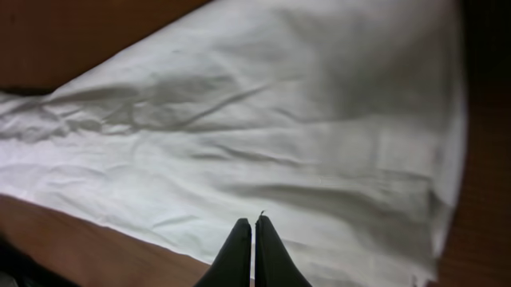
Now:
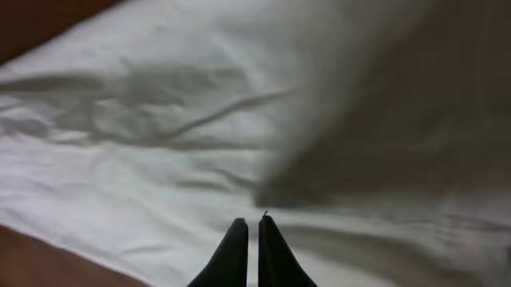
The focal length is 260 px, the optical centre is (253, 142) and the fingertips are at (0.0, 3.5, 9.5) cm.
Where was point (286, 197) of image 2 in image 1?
[267, 162]
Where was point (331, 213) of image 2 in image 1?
[300, 173]
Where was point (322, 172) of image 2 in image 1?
[290, 142]
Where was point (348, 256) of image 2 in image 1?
[315, 206]
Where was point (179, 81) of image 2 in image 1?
[190, 86]
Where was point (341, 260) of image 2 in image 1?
[310, 209]
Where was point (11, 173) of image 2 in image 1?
[71, 163]
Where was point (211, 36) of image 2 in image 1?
[211, 54]
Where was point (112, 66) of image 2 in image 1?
[144, 78]
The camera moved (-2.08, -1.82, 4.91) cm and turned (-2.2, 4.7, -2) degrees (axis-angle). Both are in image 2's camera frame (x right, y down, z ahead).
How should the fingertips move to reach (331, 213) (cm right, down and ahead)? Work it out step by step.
Same point in image 1: (300, 173)
Lens distortion: small
Corrected for the turn = (300, 173) rotated by (2.2, -4.7, 2) degrees = (277, 164)
Disparity in x = 277 - 331 = -54 px
Pixels from centre = 277 - 253 = 24 px
Depth = (focal length × move right - pixels from centre × move ahead) / disparity = (260 × (-2.08) - 24 × 4.91) / (-54) = (-540.8 - 117.84) / (-54) = -658.64 / (-54) = 12.2 cm
Right of the camera = (x - centre x) × depth / focal length = (331 - 253) × 12.2 / 260 = 3.7 cm
Down from the camera = (y - centre y) × depth / focal length = (213 - 142) × 12.2 / 260 = 3.3 cm
From the fingertips = (right, down, depth) - fingertips = (3.7, 3.3, 12.2) - (0.0, 3.5, 9.5) = (3.7, -0.2, 2.7) cm
Between the fingers? no
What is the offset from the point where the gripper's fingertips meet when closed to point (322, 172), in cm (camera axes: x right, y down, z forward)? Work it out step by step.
Same point in image 1: (290, 142)
Lens distortion: small
Corrected for the turn = (290, 142) rotated by (2.2, -4.7, 2) degrees = (269, 133)
Disparity in x = 269 - 322 = -53 px
Pixels from centre = 269 - 253 = 16 px
Depth = (focal length × move right - pixels from centre × move ahead) / disparity = (260 × (-2.08) - 16 × 4.91) / (-53) = (-540.8 - 78.56) / (-53) = -619.36 / (-53) = 11.7 cm
Right of the camera = (x - centre x) × depth / focal length = (322 - 253) × 11.7 / 260 = 3.1 cm
Down from the camera = (y - centre y) × depth / focal length = (172 - 142) × 11.7 / 260 = 1.4 cm
From the fingertips = (right, down, depth) - fingertips = (3.1, 1.4, 11.7) - (0.0, 3.5, 9.5) = (3.1, -2.1, 2.2) cm
Between the fingers? no
